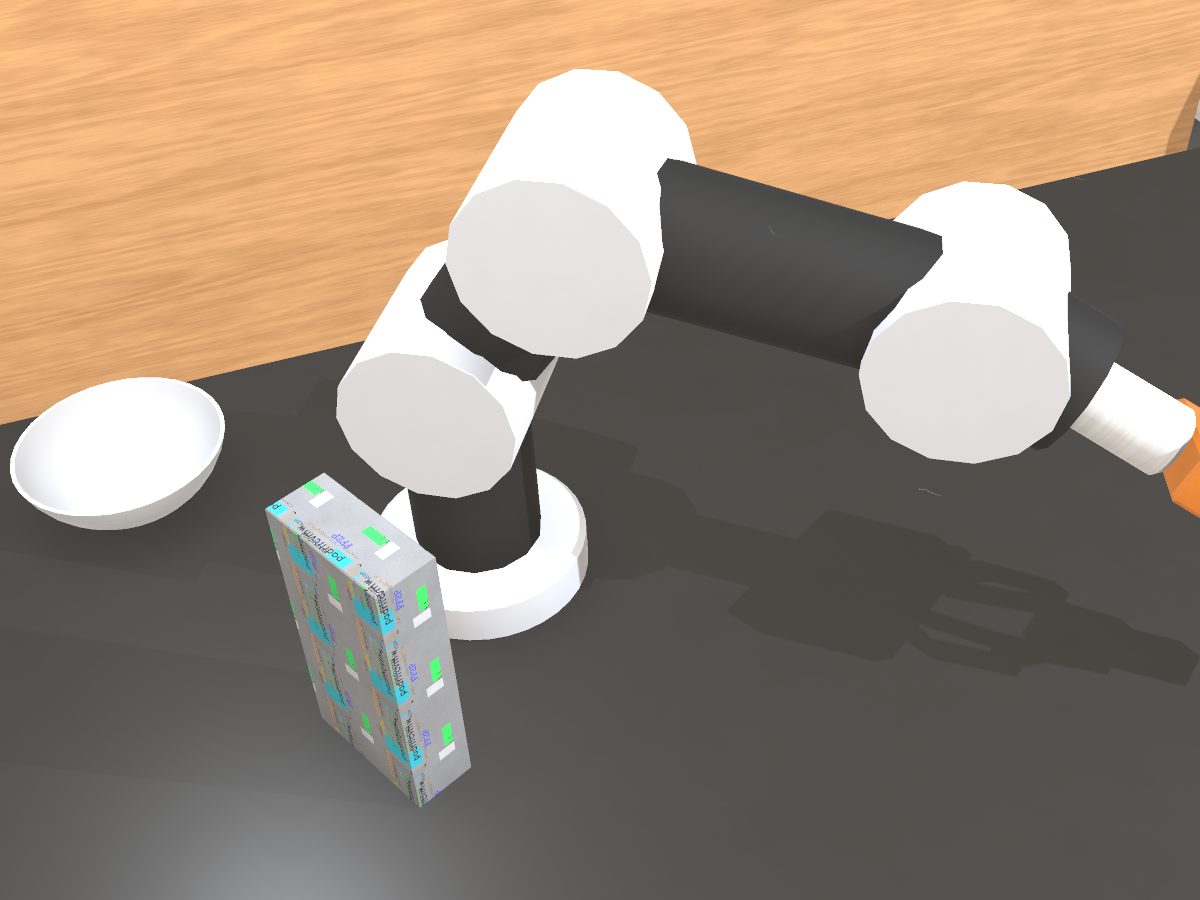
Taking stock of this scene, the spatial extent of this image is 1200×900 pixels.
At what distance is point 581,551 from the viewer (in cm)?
93.5

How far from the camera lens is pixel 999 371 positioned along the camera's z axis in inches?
29.16

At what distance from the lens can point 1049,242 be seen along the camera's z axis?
0.780 metres

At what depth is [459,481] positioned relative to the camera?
0.839 metres

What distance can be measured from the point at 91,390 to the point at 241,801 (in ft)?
1.220

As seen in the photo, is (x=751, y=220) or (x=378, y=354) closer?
(x=751, y=220)

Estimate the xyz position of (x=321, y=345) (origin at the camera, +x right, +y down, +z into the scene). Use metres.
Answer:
(-0.250, -0.094, 1.292)

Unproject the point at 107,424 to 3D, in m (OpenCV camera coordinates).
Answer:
(-0.365, -0.019, 1.067)

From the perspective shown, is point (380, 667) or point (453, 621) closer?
point (380, 667)

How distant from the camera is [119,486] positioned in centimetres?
104.1

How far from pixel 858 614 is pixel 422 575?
32.4 centimetres

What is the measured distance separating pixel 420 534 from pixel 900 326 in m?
0.347

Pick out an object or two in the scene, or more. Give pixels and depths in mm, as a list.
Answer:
- box (373, 635): 738 mm

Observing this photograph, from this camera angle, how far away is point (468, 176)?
1233mm

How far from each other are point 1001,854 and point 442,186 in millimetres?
722

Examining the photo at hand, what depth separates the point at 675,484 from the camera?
1.023 metres

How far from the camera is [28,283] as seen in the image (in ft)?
3.815

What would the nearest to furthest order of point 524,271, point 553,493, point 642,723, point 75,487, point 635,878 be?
point 524,271
point 635,878
point 642,723
point 553,493
point 75,487
